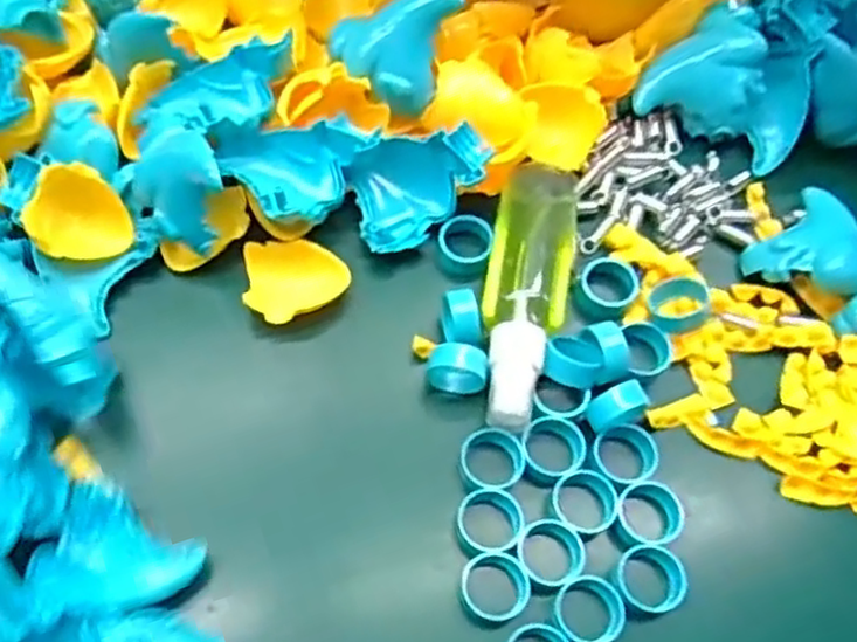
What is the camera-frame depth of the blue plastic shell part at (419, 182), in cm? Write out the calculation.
Opposite edges: (346, 175), (485, 175)
Actual span parallel to the image plane ≈ 6.2 cm
Apparent span = 485 - 346 = 139 px
Focal length ≈ 810 px
Depth = focal length × actual span / apparent span = 810 × 6.2 / 139 = 36.1 cm
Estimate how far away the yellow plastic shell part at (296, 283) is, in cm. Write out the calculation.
Opposite edges: (247, 279), (351, 279)
Actual span parallel to the image plane ≈ 4.5 cm
Apparent span = 351 - 247 = 104 px
Depth = focal length × actual span / apparent span = 810 × 4.5 / 104 = 35.0 cm
